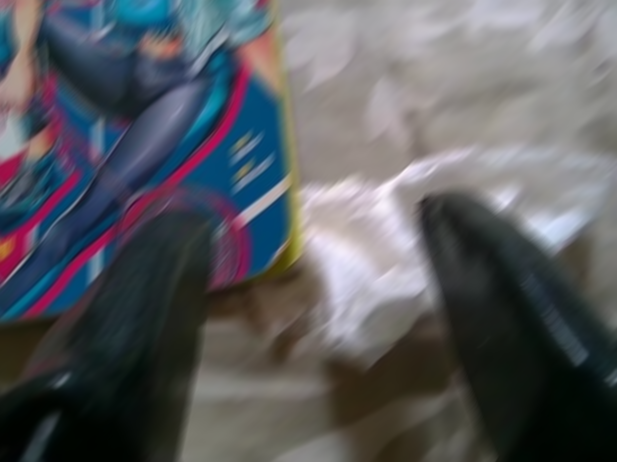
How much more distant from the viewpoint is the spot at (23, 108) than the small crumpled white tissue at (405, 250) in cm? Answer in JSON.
{"estimate_cm": 4.8}
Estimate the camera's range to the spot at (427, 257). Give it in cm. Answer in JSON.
{"estimate_cm": 10.8}
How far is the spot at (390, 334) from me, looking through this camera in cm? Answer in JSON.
{"estimate_cm": 12.4}
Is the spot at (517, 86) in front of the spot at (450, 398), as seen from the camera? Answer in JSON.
{"estimate": false}
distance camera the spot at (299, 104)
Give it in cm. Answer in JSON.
{"estimate_cm": 16.4}
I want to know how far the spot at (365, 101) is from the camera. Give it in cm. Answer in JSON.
{"estimate_cm": 16.4}
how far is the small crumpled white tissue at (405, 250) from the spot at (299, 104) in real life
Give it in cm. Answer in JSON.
{"estimate_cm": 7.2}
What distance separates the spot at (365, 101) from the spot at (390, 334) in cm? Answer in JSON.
{"estimate_cm": 8.5}
